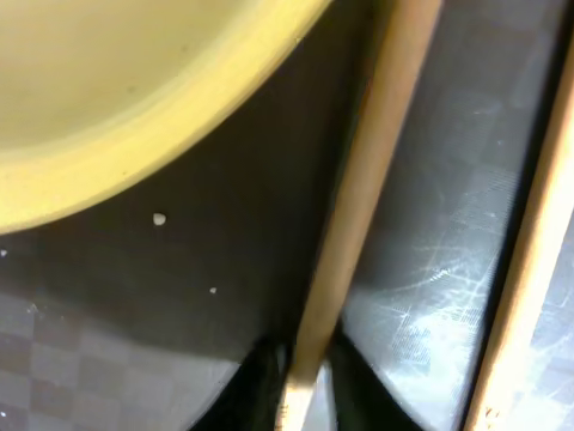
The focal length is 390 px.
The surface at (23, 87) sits 8.0 cm from the camera.
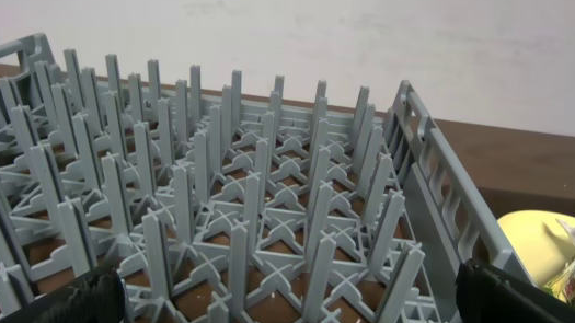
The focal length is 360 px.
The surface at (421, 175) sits 35.4 cm from the camera.
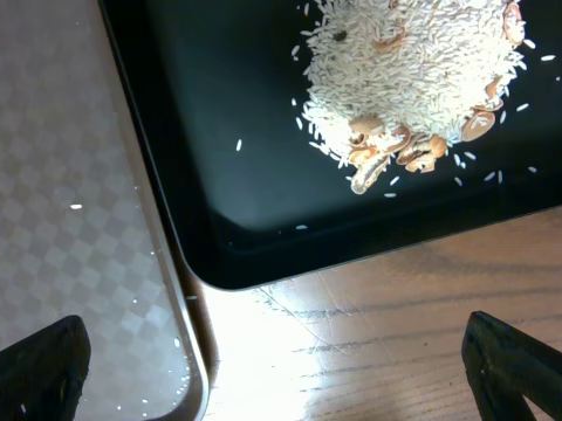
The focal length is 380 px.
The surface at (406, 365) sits 24.2 cm from the camera.
